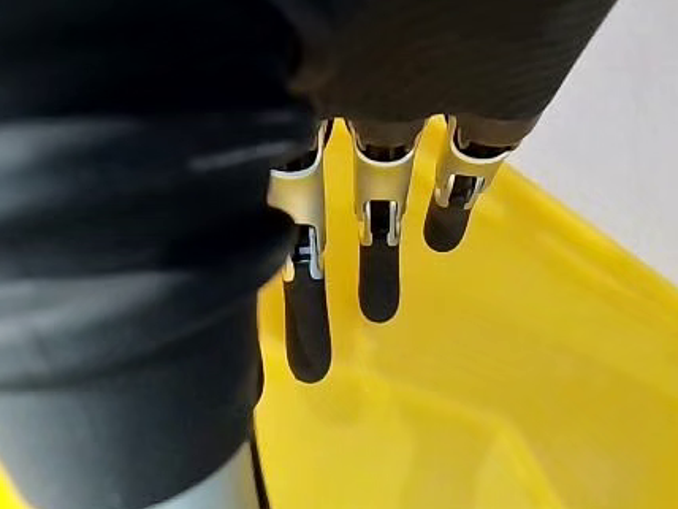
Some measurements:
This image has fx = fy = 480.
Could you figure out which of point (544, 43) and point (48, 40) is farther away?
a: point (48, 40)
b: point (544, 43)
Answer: b
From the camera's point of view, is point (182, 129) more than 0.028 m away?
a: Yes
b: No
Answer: a
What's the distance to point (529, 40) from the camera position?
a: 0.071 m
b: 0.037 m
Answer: a
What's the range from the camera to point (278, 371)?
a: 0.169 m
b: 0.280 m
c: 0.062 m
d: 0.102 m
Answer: a
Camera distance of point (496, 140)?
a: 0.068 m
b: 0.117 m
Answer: b
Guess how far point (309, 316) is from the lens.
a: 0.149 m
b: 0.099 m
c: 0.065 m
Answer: a
